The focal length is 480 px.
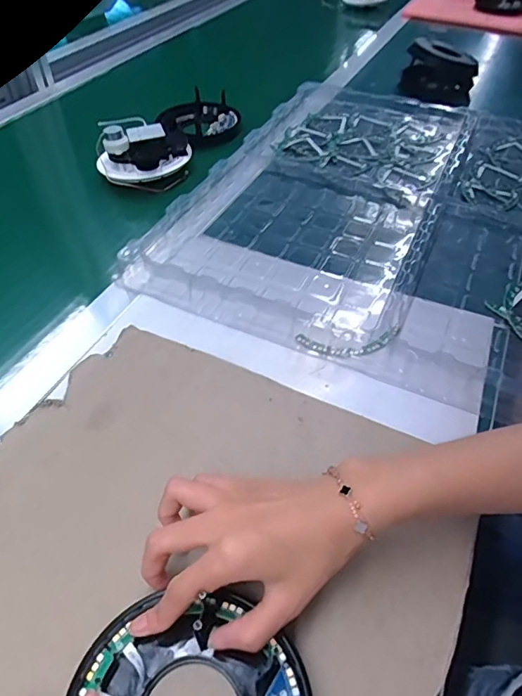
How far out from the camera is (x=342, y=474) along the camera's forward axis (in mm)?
300

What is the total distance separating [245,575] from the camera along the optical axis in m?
0.264

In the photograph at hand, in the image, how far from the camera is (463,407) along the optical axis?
1.348ft

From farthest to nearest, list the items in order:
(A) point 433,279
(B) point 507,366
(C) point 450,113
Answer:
(C) point 450,113 → (A) point 433,279 → (B) point 507,366

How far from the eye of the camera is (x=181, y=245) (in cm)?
55.9

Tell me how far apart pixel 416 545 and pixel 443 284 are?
11.34 inches

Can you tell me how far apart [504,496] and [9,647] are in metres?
0.314

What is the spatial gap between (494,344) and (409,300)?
0.292 ft

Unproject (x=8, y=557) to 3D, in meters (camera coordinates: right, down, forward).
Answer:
(-0.169, 0.140, 0.324)

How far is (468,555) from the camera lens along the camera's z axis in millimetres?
320

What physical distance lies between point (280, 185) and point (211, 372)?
31.2cm

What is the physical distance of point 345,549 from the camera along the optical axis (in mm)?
277

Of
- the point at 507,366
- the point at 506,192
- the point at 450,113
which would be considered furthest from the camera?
the point at 450,113

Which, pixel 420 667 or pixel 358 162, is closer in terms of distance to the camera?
pixel 420 667

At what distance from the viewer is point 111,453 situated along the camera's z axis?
14.79 inches

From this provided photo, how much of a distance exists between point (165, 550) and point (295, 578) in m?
0.077

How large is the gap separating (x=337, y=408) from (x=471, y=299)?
202mm

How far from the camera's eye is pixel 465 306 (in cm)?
49.2

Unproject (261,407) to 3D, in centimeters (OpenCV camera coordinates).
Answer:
(0.0, 5.0, 40.7)

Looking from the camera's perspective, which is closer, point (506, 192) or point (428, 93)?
point (506, 192)

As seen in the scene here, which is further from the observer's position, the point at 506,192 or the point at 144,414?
the point at 506,192

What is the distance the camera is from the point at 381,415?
0.404m

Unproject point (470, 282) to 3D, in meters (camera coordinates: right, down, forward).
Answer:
(0.221, -0.068, 0.509)
